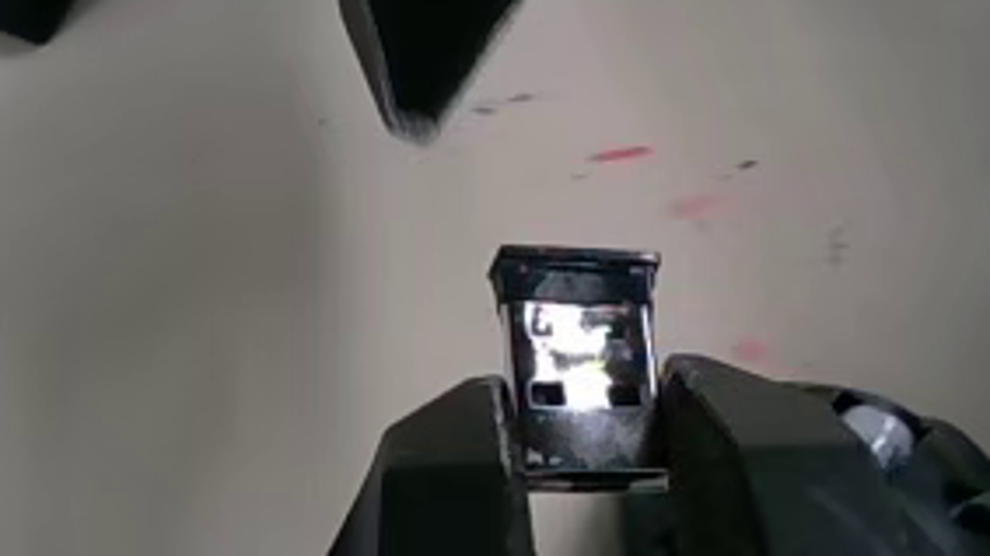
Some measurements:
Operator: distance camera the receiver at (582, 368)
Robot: The receiver at (582, 368) sits about 10.4 centimetres away.
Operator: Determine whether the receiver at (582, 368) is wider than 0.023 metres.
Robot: no
